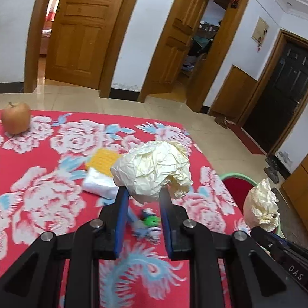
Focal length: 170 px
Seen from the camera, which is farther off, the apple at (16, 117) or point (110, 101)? point (110, 101)
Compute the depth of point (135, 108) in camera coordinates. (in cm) 176.9 cm
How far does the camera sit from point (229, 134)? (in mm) 2183 mm
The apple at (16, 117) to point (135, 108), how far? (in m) 1.599 m
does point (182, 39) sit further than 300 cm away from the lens no
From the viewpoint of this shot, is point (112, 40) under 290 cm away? yes
